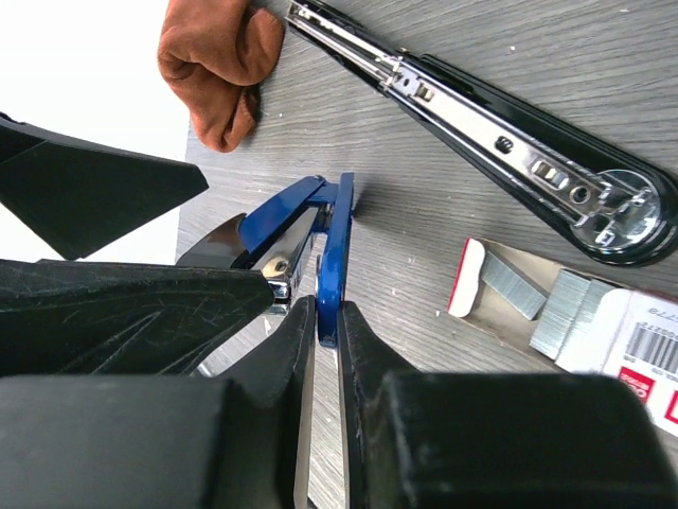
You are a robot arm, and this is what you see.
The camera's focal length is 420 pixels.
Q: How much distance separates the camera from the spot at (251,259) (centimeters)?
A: Around 16.7 centimeters
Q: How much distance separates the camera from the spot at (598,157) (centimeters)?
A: Around 14.9 centimeters
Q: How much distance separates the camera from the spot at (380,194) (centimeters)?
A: Around 25.8 centimeters
